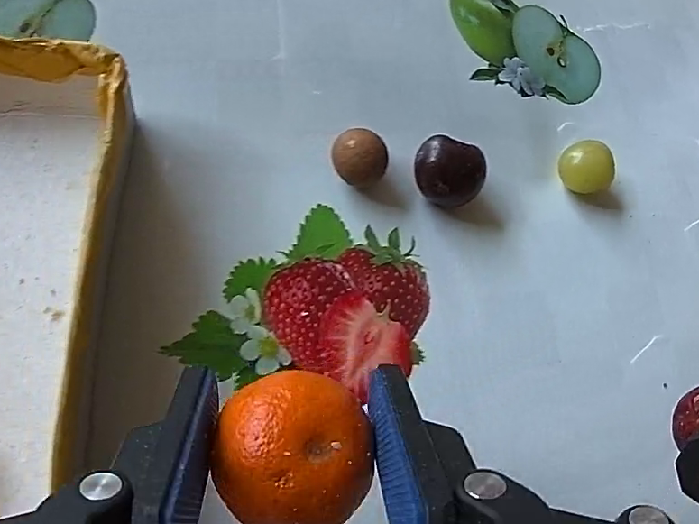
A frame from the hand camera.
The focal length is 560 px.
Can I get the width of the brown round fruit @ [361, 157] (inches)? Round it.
around 1 inch

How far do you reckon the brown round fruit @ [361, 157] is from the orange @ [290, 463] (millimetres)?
around 130 millimetres

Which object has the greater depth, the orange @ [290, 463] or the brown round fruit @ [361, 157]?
the brown round fruit

